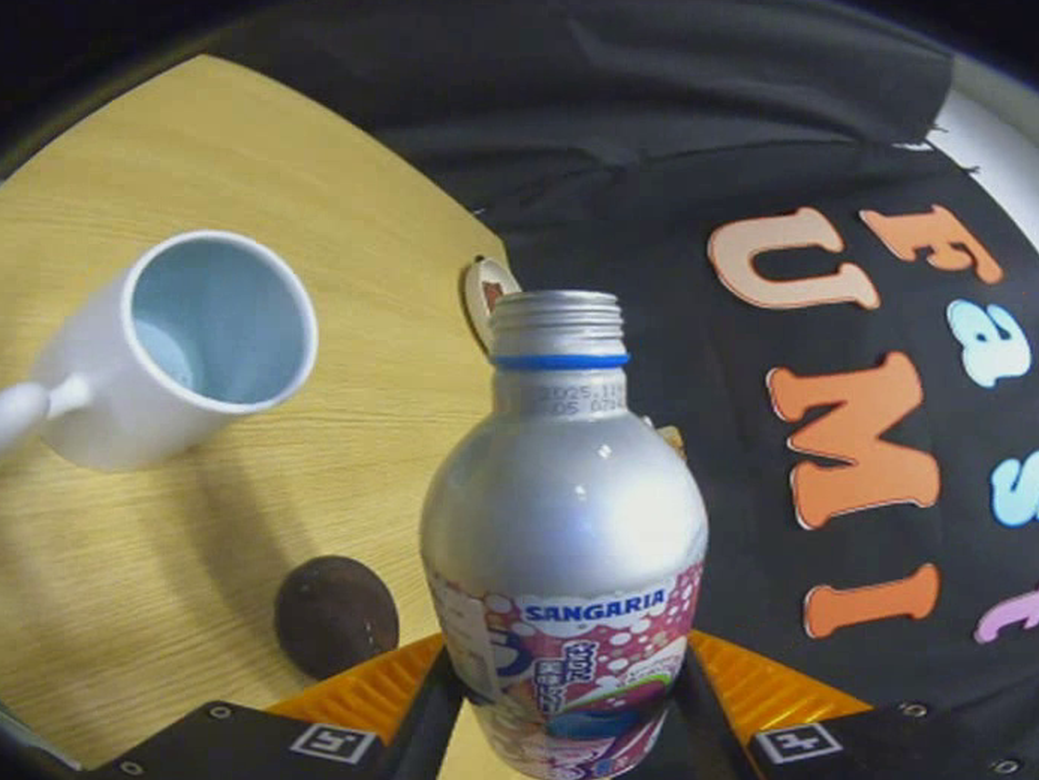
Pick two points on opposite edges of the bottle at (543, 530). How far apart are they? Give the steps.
Physical size ≈ 5.3 cm
Opposite edges: (424, 506), (703, 562)
Apparent size = sqrt((703 - 424)^2 + (562 - 506)^2) = 285 px
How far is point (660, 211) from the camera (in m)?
0.958
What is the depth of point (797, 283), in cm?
87.3
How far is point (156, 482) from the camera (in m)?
0.180
